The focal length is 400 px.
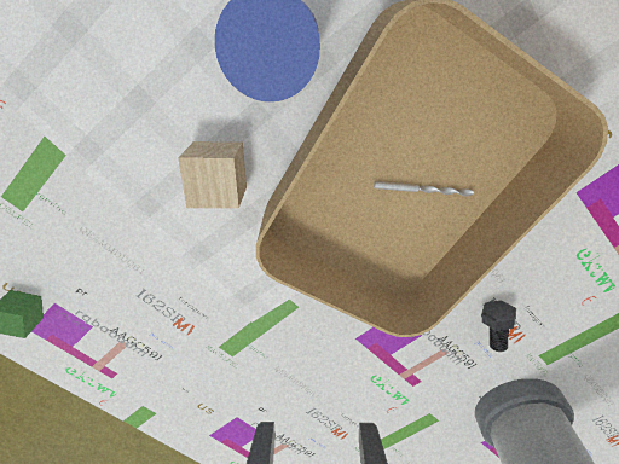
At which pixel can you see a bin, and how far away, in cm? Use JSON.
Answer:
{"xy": [437, 135], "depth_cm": 27.0}

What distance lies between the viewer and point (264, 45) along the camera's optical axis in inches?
6.76

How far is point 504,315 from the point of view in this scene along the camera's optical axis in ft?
1.069

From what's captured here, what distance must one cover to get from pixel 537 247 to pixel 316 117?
20.5 cm

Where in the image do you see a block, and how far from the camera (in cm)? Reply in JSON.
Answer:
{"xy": [213, 174], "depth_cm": 25.2}

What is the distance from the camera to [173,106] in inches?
10.46

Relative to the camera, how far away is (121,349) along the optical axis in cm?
38.0

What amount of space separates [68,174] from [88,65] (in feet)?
0.274

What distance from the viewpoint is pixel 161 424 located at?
435 mm

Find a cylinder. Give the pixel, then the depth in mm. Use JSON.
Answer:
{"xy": [267, 47], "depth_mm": 172}

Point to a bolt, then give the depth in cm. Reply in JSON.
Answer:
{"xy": [498, 323], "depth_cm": 32.4}

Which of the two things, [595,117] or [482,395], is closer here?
[595,117]

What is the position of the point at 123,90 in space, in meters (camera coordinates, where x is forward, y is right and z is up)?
(0.261, -0.122, 0.094)

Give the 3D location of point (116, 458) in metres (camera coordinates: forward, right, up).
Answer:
(1.826, -0.889, -1.045)

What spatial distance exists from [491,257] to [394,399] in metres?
0.214

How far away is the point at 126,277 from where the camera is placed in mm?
338

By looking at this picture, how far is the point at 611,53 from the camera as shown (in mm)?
246

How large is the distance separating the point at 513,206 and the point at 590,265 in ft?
0.380

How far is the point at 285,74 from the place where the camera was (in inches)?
6.98

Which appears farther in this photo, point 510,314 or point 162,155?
point 510,314

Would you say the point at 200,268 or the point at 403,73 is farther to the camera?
the point at 200,268
